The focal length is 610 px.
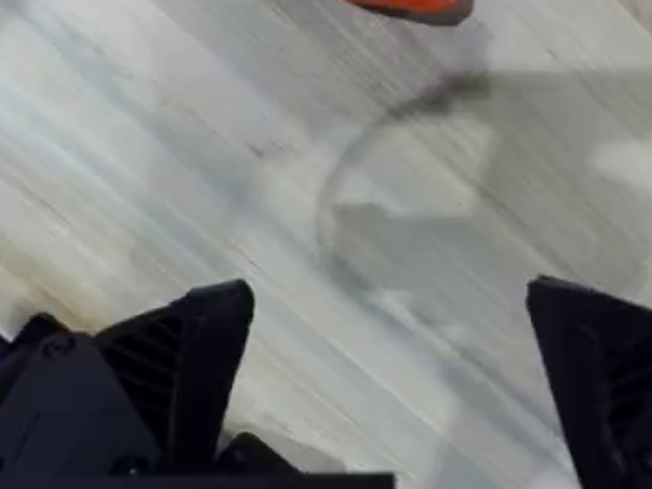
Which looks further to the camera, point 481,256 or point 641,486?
point 481,256

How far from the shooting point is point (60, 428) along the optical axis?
0.124 metres

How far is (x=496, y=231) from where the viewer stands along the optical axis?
1.261 feet

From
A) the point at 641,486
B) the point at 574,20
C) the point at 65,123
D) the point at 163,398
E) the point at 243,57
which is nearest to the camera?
the point at 641,486

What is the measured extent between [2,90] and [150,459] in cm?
38.2

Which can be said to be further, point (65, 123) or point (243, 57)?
point (65, 123)

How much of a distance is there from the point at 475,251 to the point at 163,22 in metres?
0.244

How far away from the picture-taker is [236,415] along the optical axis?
0.457 meters

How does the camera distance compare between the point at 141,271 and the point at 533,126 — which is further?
the point at 141,271

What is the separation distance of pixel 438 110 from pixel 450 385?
189 mm

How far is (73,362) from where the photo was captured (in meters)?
0.142

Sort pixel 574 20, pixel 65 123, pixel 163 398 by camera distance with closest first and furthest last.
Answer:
pixel 163 398 → pixel 574 20 → pixel 65 123

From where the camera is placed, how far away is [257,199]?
41.0 centimetres

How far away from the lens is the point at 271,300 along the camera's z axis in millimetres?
427

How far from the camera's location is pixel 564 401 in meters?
0.141

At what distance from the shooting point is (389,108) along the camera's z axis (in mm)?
378

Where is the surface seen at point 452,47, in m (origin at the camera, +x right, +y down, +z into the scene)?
(0.076, -0.119, 0.361)

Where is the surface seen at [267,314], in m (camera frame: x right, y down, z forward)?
(-0.040, 0.049, 0.430)

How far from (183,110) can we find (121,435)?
312 millimetres

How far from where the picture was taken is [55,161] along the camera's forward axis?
1.408ft

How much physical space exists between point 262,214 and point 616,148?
22.9 centimetres

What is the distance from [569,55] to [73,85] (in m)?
0.313

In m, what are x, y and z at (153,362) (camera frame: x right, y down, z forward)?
(-0.041, 0.028, 0.150)
